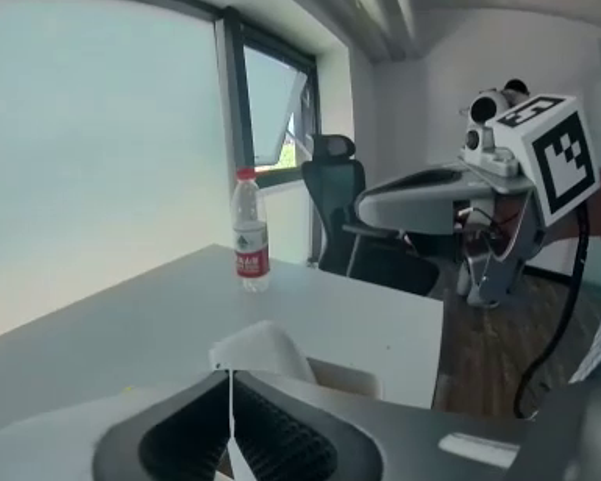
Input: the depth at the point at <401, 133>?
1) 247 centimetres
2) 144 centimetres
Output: 1) 247 centimetres
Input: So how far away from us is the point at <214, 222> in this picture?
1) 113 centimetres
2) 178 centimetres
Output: 1) 113 centimetres
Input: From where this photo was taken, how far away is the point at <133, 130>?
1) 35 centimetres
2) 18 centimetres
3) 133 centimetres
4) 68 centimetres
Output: 4) 68 centimetres
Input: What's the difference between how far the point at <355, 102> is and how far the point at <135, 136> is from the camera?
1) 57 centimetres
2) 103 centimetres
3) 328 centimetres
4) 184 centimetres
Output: 2) 103 centimetres
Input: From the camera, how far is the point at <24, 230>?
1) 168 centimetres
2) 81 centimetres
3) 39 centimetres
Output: 3) 39 centimetres
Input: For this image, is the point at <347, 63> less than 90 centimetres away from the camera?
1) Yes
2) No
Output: 2) No
